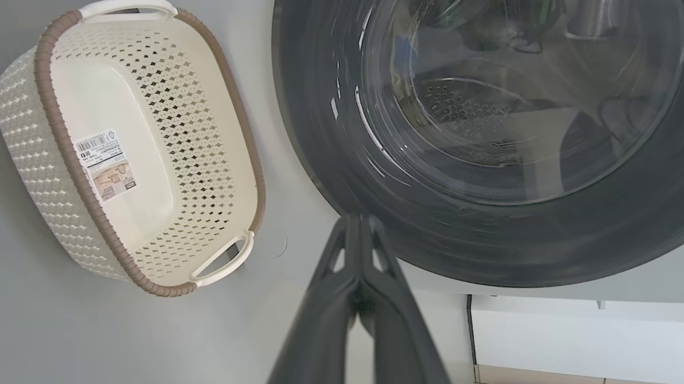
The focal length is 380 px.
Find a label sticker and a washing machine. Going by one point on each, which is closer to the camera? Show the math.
Label sticker: at (103, 160), depth ≈ 46.9 cm
Washing machine: at (557, 24), depth ≈ 35.1 cm
Depths: 35.1 < 46.9
Answer: washing machine
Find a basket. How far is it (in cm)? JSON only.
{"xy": [117, 105], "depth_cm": 48.2}
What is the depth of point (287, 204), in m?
0.52
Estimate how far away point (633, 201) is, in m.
0.36
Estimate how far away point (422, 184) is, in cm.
46.1
